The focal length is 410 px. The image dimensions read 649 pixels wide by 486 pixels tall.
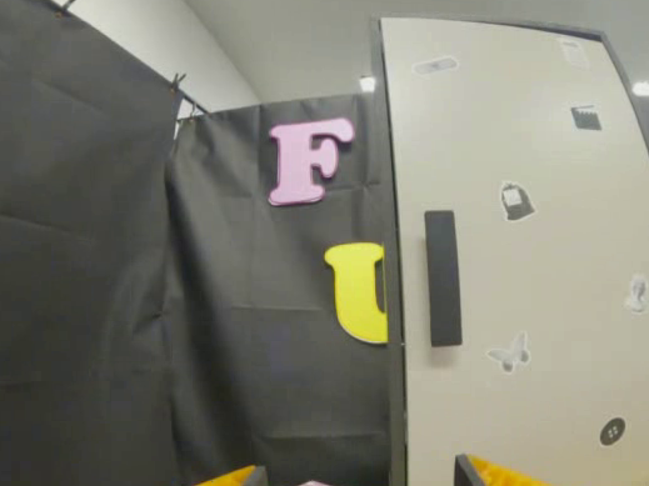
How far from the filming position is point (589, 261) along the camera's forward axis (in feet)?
1.332

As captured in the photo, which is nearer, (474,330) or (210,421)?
(474,330)

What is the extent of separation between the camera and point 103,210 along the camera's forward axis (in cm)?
99.6

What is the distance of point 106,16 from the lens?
1.504m

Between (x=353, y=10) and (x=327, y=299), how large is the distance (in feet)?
7.876

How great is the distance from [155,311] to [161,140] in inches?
26.46

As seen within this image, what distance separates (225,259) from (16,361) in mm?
702

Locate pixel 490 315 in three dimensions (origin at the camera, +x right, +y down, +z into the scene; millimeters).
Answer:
(187, 93, 417)

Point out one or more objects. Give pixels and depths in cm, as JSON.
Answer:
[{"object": "black handle", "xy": [442, 277], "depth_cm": 42.0}, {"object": "tall cabinet", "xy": [533, 287], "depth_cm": 41.4}]

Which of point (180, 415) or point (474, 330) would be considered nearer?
point (474, 330)

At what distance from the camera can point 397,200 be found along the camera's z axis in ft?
1.542

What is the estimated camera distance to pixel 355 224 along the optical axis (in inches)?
46.66

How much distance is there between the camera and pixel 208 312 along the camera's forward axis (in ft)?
3.708

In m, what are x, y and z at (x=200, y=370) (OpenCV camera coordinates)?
(-0.372, 0.424, 1.089)

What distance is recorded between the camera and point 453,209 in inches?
17.88

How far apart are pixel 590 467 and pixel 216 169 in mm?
1366

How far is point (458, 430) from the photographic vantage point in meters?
0.390

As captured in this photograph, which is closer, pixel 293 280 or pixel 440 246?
pixel 440 246
